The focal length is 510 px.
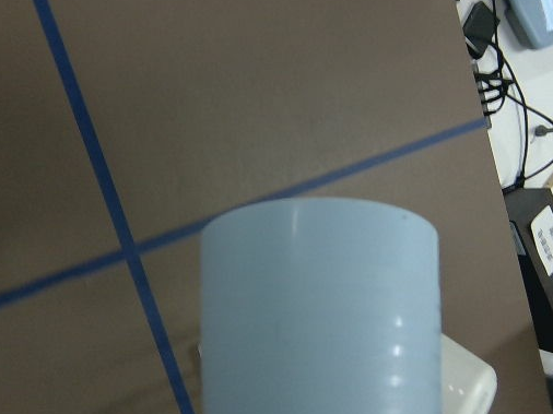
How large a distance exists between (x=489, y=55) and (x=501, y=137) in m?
0.115

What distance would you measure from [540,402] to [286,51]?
1.659ft

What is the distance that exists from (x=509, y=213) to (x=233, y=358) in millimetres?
615

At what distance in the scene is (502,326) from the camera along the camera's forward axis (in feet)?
1.877

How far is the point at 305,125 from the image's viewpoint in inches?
17.75

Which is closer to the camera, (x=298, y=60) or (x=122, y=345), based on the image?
(x=122, y=345)

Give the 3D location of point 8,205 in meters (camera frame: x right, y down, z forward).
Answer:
(-0.184, -0.001, 0.347)

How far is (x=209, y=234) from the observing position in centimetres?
13.2

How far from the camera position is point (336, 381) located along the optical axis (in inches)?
4.26

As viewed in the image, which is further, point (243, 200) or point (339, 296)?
point (243, 200)

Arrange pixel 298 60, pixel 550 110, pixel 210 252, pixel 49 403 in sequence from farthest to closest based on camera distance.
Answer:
pixel 550 110 → pixel 298 60 → pixel 49 403 → pixel 210 252

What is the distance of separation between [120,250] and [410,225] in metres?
0.301

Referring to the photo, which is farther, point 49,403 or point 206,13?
point 206,13

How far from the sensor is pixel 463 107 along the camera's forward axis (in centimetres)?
53.7

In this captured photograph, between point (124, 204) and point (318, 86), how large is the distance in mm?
202

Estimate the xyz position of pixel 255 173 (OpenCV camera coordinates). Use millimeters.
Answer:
(-18, -29, 430)

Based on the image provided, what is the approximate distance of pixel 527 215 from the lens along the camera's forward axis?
0.641 meters

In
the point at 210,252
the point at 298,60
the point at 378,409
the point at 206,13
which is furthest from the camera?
the point at 298,60

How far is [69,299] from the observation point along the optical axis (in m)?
0.366

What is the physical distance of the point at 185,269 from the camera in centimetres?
40.5

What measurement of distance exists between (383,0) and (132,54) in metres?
0.252

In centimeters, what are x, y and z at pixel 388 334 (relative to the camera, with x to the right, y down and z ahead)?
(2.5, 2.8, 11.2)

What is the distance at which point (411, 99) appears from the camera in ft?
1.658
